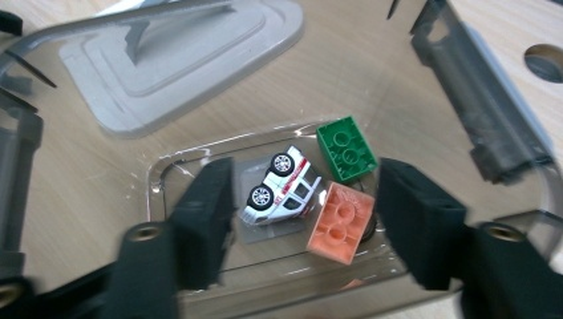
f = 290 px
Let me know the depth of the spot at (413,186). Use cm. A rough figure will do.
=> Approximately 8 centimetres
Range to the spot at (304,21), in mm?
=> Approximately 318 millimetres
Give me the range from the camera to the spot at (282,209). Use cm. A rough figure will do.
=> Approximately 20 centimetres
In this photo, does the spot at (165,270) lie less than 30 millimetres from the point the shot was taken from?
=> Nope
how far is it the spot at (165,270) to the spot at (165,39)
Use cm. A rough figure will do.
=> Approximately 32 centimetres
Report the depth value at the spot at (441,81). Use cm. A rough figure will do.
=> Approximately 16 centimetres
